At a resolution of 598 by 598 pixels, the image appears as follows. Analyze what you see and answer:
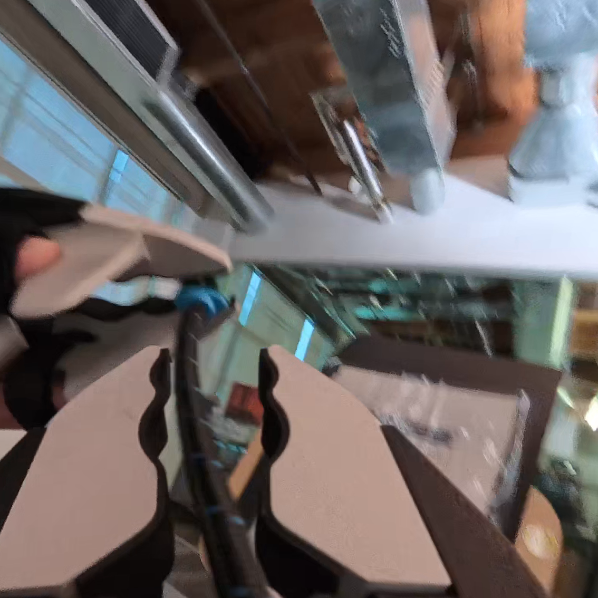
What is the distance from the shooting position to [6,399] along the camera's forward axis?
139 mm

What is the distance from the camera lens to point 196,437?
3.32 inches

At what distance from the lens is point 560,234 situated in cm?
286.2

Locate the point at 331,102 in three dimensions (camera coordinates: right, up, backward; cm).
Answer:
(13.9, 109.7, -281.8)

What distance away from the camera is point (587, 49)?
6.920 ft

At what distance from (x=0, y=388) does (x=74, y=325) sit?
1.51 inches

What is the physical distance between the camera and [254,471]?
1.729 feet

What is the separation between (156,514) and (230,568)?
0.017 meters

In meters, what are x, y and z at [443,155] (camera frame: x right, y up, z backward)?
(0.772, 0.763, -2.816)

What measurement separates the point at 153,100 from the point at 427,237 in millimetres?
1963

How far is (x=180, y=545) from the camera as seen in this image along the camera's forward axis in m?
2.893

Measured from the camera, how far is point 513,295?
13.668ft

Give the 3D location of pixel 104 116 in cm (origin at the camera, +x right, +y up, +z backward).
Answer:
(-146.1, 130.5, -320.3)

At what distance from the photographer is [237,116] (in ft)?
12.584

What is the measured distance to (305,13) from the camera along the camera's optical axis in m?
2.712
